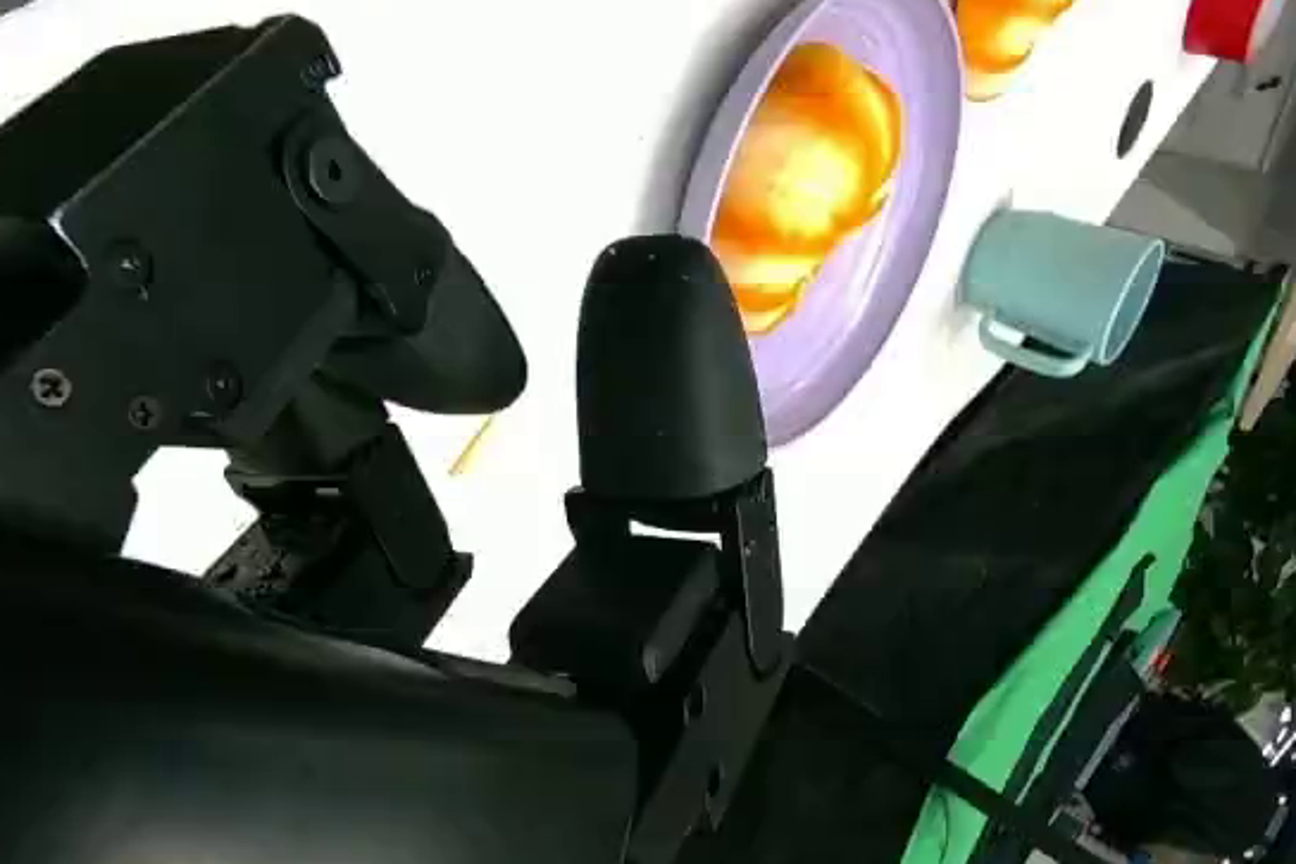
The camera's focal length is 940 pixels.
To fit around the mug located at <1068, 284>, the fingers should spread 11cm.
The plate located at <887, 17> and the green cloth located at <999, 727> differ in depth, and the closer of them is the plate.
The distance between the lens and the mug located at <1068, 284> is 53cm.
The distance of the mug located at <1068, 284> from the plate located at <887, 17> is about 23cm.
